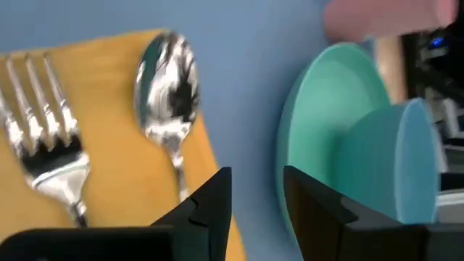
Query: How far off is the fork @ <43, 138> from whoever took this picture? Use cm.
Result: Depth: 12 cm.
Query: how far is the yellow napkin @ <109, 181> away from the gripper tips
Use cm.
Result: 9 cm away.
Query: What's the left-right and up-down distance between where the gripper is pointing and the fork @ <43, 138>? Use cm.
Result: 10 cm to the left and 1 cm up, roughly.
